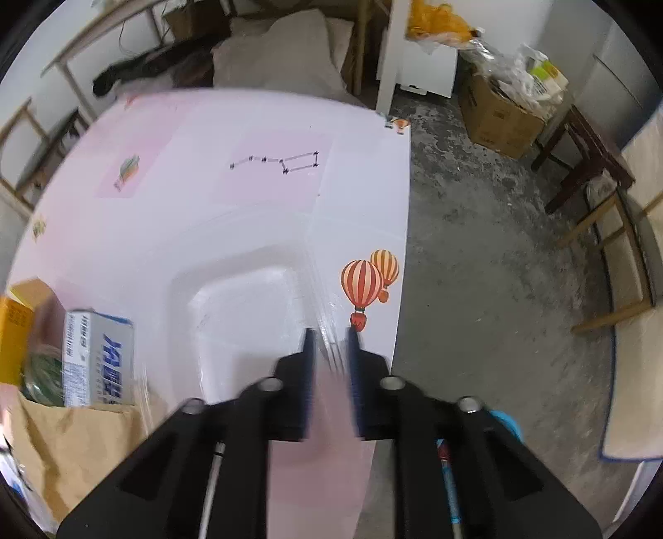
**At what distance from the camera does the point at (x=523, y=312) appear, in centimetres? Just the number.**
63.5

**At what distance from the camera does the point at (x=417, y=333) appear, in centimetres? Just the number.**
62.3

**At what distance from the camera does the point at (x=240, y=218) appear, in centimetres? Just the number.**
18.3

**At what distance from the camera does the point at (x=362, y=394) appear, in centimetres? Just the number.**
7.7

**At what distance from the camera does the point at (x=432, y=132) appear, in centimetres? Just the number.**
90.8

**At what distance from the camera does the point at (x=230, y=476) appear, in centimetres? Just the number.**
4.2

